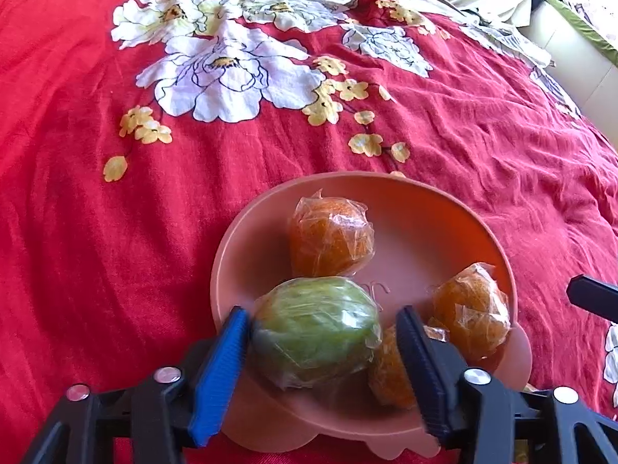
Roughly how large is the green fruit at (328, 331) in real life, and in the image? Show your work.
True span ≈ 4.9 cm
Edge pixels: (252, 335), (380, 329)
Span in the image = sqrt((380 - 252)^2 + (335 - 329)^2) = 128 px
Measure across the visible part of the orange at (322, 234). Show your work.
True span ≈ 3.9 cm
Edge pixels: (289, 238), (373, 230)
Span in the image = sqrt((373 - 289)^2 + (238 - 230)^2) = 84 px
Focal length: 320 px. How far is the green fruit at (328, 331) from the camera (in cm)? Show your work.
Distance from the camera = focal length * true span / span in the image = 320 * 4.9 / 128 = 12.2 cm
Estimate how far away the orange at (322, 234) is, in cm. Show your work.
Distance from the camera = focal length * true span / span in the image = 320 * 3.9 / 84 = 14.9 cm
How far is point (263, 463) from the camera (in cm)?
10.6
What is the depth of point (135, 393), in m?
0.065
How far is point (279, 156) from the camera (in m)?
0.191
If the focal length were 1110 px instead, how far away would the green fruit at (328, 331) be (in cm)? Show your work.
Distance from the camera = focal length * true span / span in the image = 1110 * 4.9 / 128 = 42.5 cm
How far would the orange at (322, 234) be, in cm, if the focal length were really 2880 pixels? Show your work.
Distance from the camera = focal length * true span / span in the image = 2880 * 3.9 / 84 = 133.7 cm
